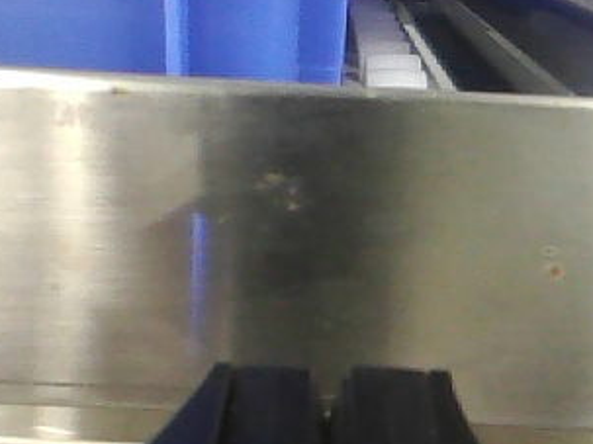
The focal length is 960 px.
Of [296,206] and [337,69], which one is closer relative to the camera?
[296,206]

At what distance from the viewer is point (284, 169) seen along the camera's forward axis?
18.7 centimetres

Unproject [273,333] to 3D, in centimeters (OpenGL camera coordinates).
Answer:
(-0.5, -2.3, -19.9)

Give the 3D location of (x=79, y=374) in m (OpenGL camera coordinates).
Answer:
(-0.045, -0.032, -0.202)

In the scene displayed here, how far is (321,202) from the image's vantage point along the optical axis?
190 mm

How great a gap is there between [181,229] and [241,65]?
39 millimetres

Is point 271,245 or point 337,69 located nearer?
point 271,245

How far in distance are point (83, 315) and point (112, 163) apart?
0.110 feet

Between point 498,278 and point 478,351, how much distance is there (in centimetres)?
1.6

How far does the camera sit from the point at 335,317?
0.648 feet

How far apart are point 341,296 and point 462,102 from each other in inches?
1.80

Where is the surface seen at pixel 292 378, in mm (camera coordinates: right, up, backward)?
(0, -19, -118)

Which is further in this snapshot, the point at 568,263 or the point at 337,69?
the point at 337,69

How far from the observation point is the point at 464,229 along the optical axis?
19.1cm

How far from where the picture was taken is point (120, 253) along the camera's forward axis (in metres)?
0.19

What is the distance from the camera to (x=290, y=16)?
0.20 m

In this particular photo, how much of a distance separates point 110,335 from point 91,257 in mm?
18

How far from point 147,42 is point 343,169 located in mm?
51

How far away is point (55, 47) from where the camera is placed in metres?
0.20

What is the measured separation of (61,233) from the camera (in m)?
0.19

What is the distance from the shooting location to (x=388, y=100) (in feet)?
0.62
